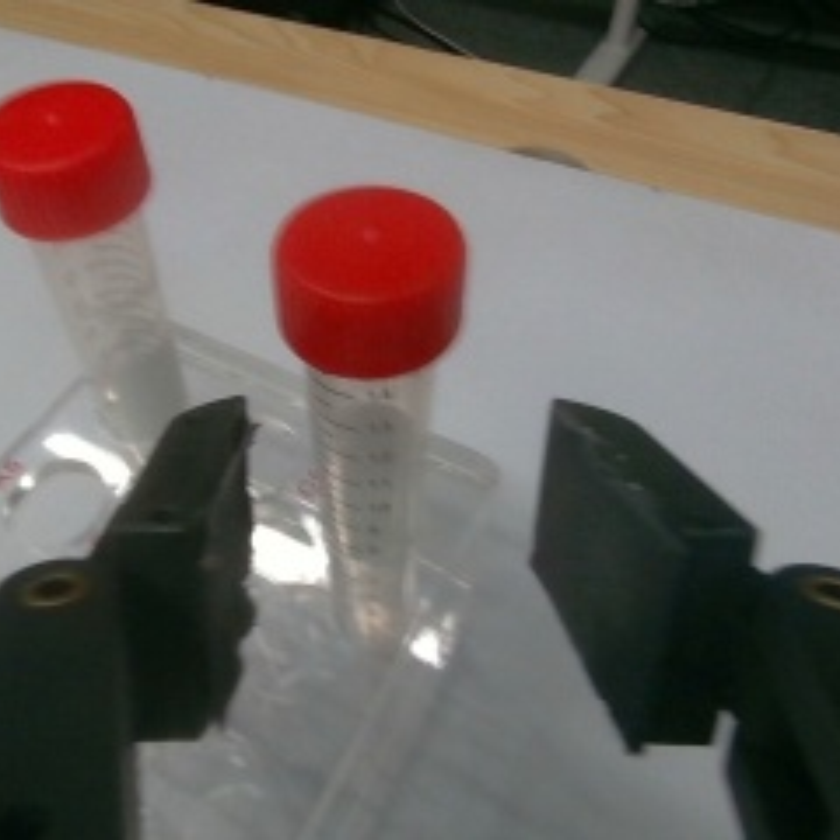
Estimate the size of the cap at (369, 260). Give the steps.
Actual size ≈ 2.1 cm
Opposite edges: (369, 187), (369, 376)
Apparent size = 376 − 187 = 189 px
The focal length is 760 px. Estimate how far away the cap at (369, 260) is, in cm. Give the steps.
Depth = focal length × actual size / apparent size = 760 × 2.1 / 189 = 8.4 cm
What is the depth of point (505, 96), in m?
0.358
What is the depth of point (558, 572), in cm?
9.7
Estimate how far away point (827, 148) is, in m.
0.318
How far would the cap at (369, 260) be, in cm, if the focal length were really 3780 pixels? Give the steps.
Depth = focal length × actual size / apparent size = 3780 × 2.1 / 189 = 42.0 cm
